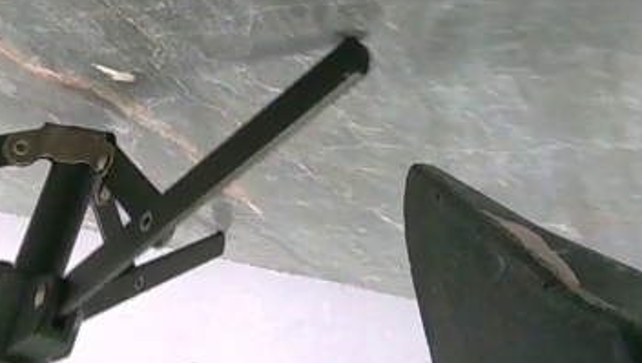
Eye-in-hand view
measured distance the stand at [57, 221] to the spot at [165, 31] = 72 millimeters
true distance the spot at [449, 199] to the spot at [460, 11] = 33 millimeters
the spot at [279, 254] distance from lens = 333 millimeters
